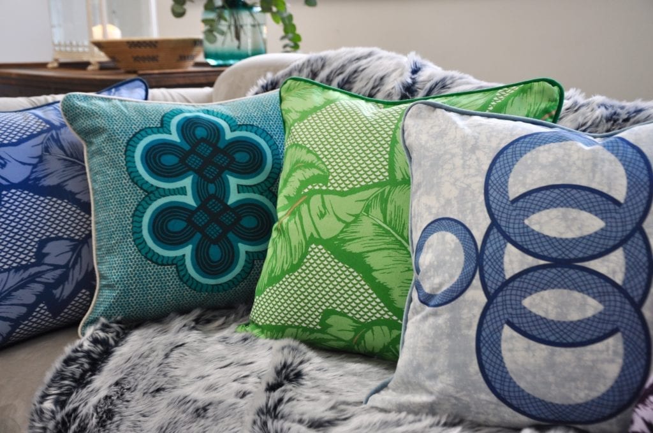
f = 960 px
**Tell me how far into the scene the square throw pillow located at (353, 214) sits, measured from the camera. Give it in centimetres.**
The camera is 159.3 cm from the square throw pillow located at (353, 214).

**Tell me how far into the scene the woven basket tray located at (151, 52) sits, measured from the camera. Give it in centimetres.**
The camera is 264.0 cm from the woven basket tray located at (151, 52).

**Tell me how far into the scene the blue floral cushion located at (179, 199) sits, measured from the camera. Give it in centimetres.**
The camera is 172.2 cm from the blue floral cushion located at (179, 199).

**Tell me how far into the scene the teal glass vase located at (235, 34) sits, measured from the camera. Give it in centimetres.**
The camera is 265.2 cm from the teal glass vase located at (235, 34).

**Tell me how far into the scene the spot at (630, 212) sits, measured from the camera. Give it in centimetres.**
The camera is 134.8 cm from the spot at (630, 212).

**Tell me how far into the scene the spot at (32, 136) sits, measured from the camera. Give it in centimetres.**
The camera is 176.2 cm from the spot at (32, 136).

